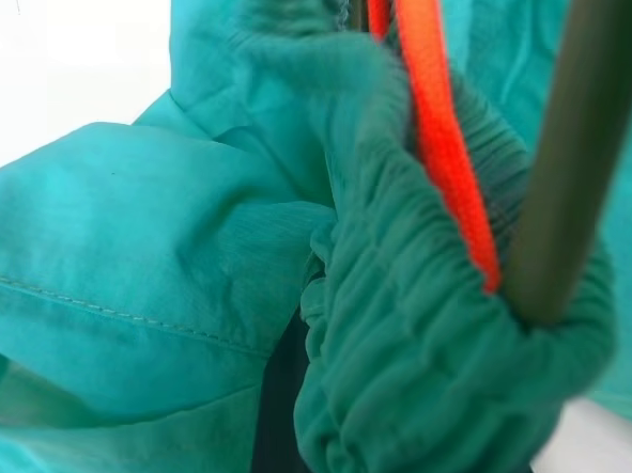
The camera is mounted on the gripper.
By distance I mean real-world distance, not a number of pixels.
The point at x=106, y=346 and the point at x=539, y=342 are 8.5 centimeters apart.
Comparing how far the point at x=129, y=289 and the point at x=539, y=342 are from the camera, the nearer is the point at x=539, y=342.
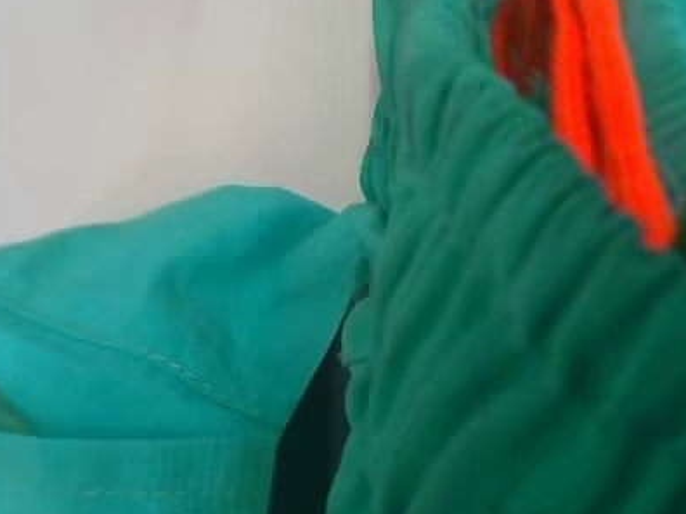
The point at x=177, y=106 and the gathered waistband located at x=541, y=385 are 25.4 centimeters apart.
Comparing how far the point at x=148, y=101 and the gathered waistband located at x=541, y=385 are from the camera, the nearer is the gathered waistband located at x=541, y=385.
